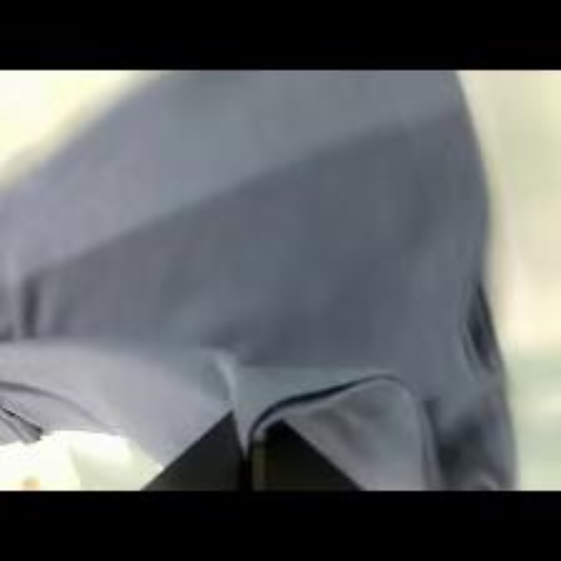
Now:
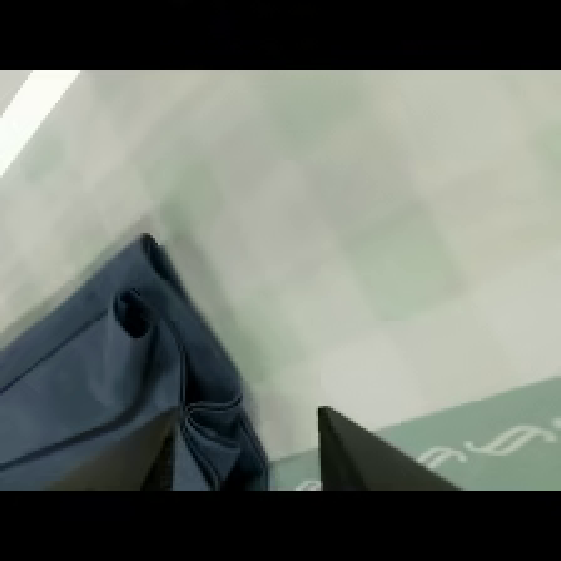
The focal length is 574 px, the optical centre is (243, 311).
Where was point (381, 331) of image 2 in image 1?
out of view
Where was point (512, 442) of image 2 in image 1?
out of view
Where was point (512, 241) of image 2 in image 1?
out of view
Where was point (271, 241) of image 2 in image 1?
out of view
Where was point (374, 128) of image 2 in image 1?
out of view
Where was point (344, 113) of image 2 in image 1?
out of view
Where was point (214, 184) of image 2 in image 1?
out of view
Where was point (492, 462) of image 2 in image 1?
out of view
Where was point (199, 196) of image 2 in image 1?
out of view
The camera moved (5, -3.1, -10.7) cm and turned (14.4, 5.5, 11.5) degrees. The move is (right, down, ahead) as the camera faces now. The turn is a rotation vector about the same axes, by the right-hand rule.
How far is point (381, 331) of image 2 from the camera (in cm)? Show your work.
Match in image 1: out of view, so can't triangulate
Depth by eye: about 24.8 cm
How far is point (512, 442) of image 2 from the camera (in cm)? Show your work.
Match in image 1: out of view, so can't triangulate
Depth by eye: about 22.8 cm
